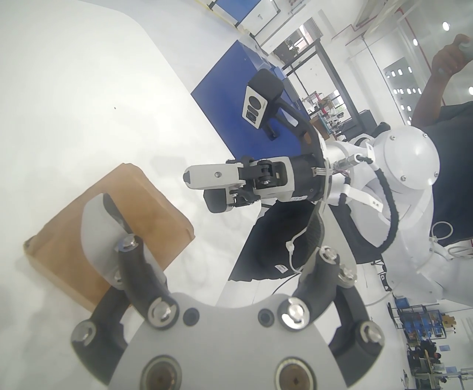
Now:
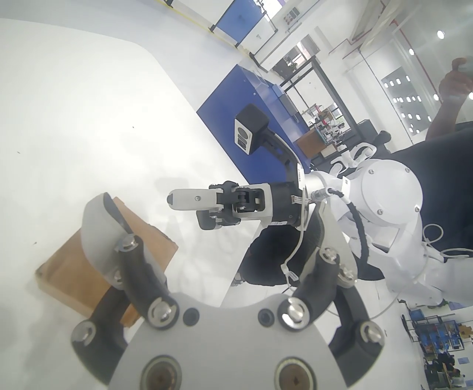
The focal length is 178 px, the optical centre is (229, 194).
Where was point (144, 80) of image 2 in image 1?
[131, 52]
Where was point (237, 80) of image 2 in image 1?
[237, 57]
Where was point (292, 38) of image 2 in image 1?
[294, 20]
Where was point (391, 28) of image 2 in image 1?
[397, 17]
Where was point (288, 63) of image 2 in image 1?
[289, 47]
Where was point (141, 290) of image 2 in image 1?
on the gripper
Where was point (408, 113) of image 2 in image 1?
[408, 106]
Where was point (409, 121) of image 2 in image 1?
[408, 113]
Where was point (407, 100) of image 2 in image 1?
[407, 92]
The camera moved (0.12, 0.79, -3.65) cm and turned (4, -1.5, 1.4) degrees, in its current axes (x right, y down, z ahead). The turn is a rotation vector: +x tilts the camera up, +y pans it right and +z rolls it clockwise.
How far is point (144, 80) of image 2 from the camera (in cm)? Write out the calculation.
Same point in image 1: (131, 52)
Lens distortion: too large to triangulate
Depth by eye ≈ 41.1 cm
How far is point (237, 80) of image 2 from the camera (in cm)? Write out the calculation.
Same point in image 1: (237, 57)
Lens distortion: too large to triangulate
Depth by eye ≈ 52.5 cm
